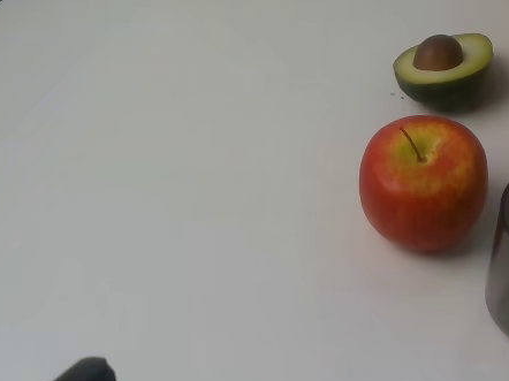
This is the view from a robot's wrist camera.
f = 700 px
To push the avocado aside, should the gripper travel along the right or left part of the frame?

Right.

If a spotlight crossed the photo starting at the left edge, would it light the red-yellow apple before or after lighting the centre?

After.

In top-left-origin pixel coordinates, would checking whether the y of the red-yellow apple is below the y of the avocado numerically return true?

No.

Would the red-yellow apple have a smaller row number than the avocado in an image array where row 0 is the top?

No.

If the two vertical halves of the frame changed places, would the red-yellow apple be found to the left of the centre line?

Yes.

